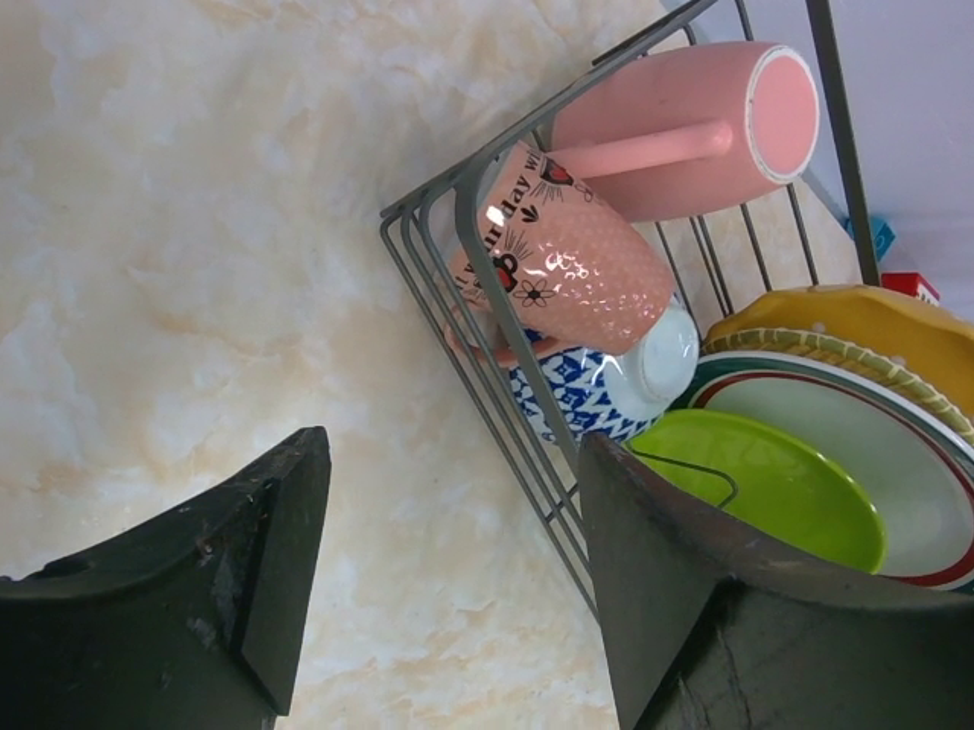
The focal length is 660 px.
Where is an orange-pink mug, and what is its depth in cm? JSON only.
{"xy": [687, 137], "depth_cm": 27.6}
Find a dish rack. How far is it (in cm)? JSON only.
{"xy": [534, 467], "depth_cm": 38.9}
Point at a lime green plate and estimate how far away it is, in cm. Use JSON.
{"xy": [802, 502], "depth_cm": 35.2}
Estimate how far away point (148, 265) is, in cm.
26.0
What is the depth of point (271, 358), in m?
0.29
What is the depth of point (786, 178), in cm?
28.8
